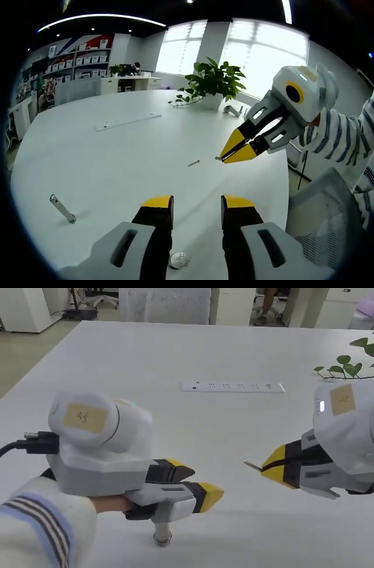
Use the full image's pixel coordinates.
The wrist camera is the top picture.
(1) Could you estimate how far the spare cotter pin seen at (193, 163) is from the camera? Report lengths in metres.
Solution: 0.304
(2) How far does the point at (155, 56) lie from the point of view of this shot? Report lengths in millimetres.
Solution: 3246
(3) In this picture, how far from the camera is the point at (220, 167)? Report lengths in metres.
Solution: 0.314
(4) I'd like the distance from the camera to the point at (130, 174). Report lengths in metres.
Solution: 0.223
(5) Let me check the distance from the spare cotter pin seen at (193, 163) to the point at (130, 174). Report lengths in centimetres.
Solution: 15.3
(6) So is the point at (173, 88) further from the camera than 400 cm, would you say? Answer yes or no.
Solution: no
